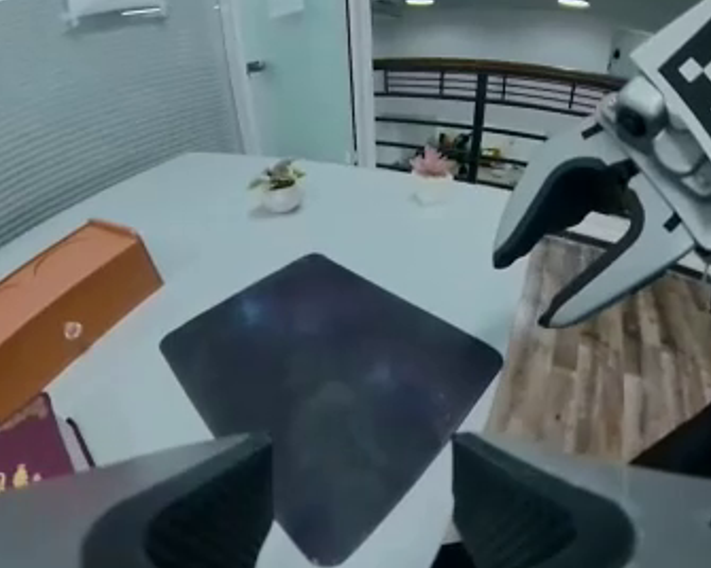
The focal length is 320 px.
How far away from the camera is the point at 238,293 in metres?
0.345

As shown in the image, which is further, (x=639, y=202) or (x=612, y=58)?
(x=612, y=58)

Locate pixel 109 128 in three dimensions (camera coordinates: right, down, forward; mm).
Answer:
(-786, -490, 820)

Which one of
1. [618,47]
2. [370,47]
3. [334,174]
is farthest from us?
[618,47]

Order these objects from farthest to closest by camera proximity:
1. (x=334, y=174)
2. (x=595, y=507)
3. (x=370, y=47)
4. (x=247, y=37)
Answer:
1. (x=247, y=37)
2. (x=370, y=47)
3. (x=334, y=174)
4. (x=595, y=507)

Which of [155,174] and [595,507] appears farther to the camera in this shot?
[155,174]

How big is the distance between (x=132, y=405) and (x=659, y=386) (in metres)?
1.597

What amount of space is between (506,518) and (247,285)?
1.110 feet

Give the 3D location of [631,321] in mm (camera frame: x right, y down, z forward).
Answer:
(1308, 184, 1228)

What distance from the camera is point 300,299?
328 millimetres

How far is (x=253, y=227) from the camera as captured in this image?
0.471 m

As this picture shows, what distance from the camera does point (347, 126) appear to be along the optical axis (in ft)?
6.666

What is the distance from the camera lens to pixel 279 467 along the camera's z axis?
7.65 inches

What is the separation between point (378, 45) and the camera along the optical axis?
4.997 m

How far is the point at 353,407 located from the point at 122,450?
18.4cm

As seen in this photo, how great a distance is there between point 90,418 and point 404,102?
355.5cm

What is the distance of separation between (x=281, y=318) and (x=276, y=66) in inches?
92.42

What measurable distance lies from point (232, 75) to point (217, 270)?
45.81 inches

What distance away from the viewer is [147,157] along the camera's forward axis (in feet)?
3.175

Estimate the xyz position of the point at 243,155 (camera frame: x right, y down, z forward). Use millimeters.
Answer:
(-308, -348, 814)

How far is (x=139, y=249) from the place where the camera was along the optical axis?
328 millimetres

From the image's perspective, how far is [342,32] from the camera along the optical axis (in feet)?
5.443

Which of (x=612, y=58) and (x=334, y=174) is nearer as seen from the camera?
(x=334, y=174)
